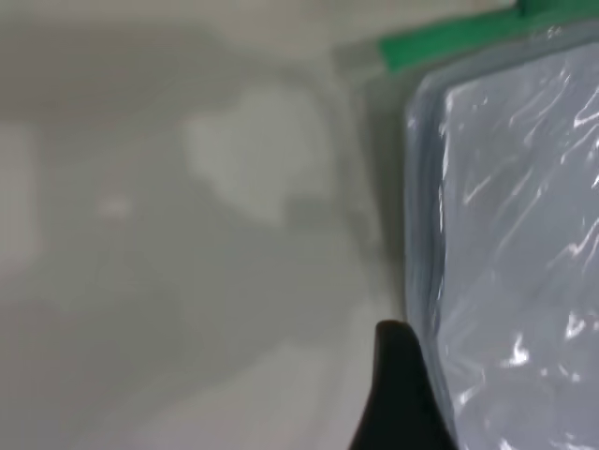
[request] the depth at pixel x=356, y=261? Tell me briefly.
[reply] Along the camera's viewing axis, pixel x=356, y=261 is 23.9cm out.
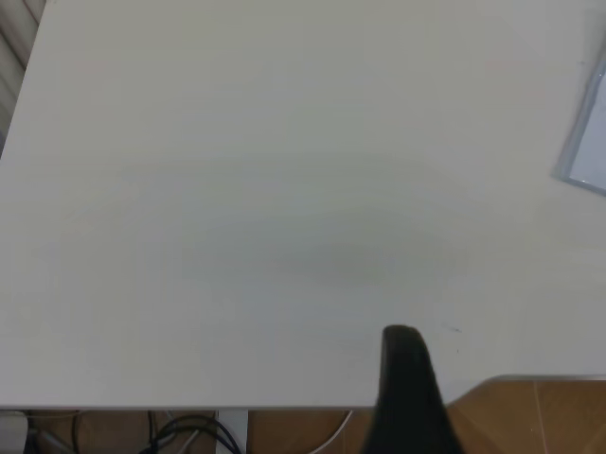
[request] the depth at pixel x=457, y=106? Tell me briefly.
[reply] Along the camera's viewing axis, pixel x=457, y=106 is 56.3cm out.
